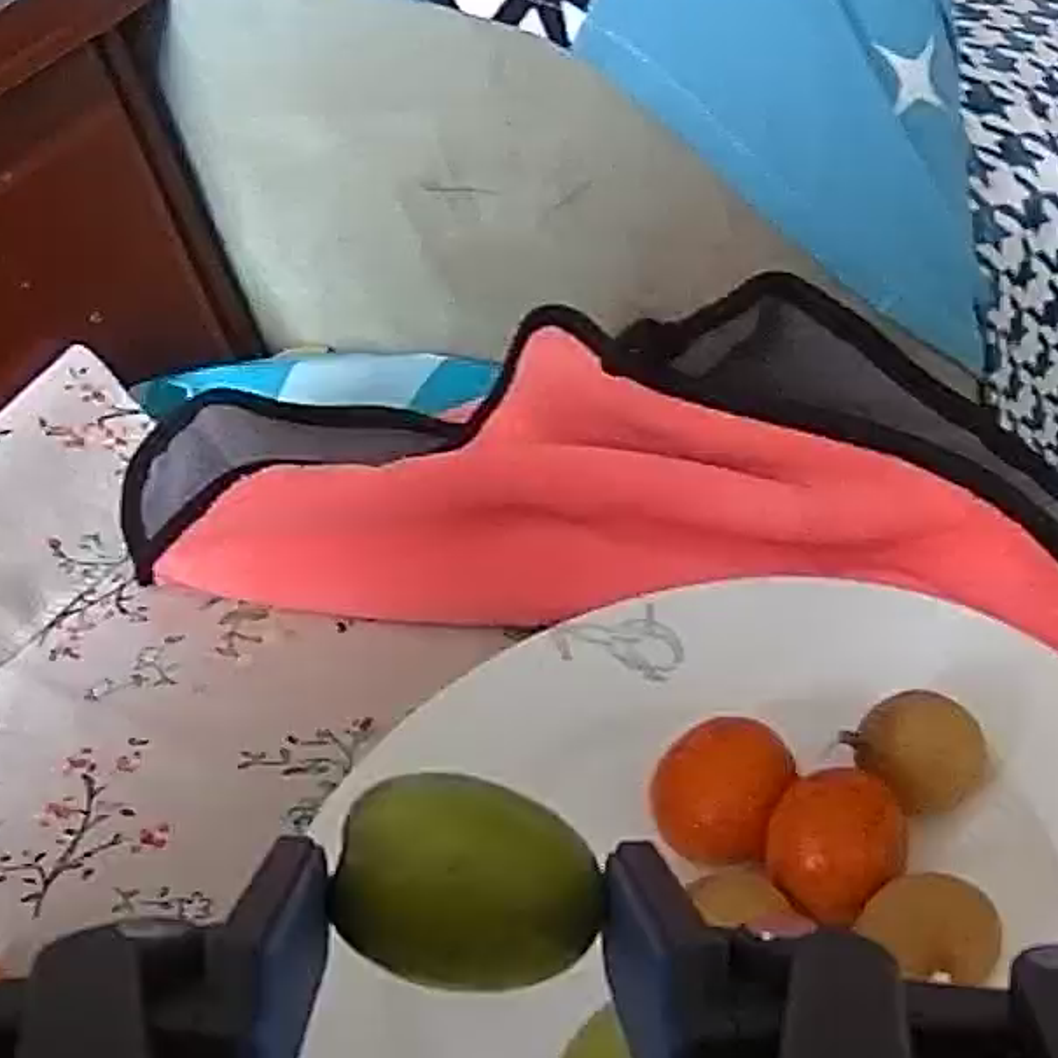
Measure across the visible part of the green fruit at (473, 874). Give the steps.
True size ~ 2.3 cm
Endpoints: (447, 988), (494, 783)
Size in the image = sqrt((494 - 447)**2 + (988 - 783)**2) = 210 px
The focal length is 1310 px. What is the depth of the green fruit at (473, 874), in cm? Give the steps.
Distance from the camera = focal length * true size / size in the image = 1310 * 2.3 / 210 = 14.3 cm
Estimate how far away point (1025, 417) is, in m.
0.46
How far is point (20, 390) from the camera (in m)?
0.48
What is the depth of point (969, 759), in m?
0.26
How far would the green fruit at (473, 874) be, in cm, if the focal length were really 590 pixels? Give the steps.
Distance from the camera = focal length * true size / size in the image = 590 * 2.3 / 210 = 6.5 cm
